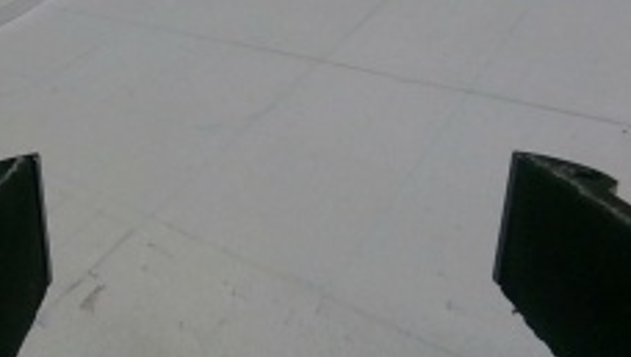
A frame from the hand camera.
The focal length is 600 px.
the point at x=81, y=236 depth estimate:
214 millimeters.
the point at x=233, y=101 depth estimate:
277 millimeters.
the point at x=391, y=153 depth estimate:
238 millimeters.
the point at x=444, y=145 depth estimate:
240 millimeters.
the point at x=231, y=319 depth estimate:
182 millimeters.
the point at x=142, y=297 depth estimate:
190 millimeters.
